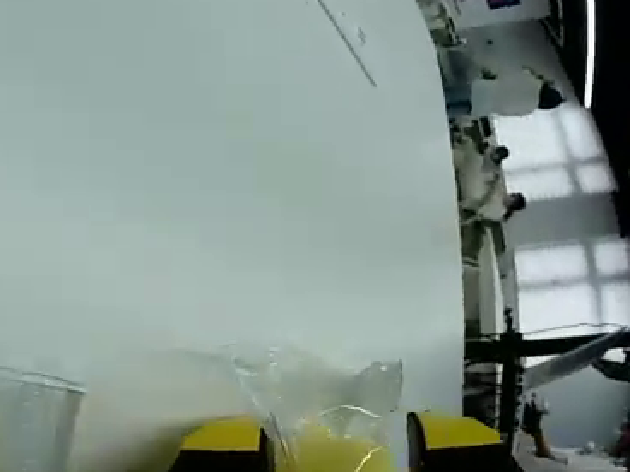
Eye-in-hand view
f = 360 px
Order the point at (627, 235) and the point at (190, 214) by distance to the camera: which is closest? the point at (190, 214)
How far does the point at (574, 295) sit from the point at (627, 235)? about 3.8 feet
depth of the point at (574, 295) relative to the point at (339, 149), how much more about 11.3 feet
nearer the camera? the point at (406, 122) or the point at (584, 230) the point at (406, 122)
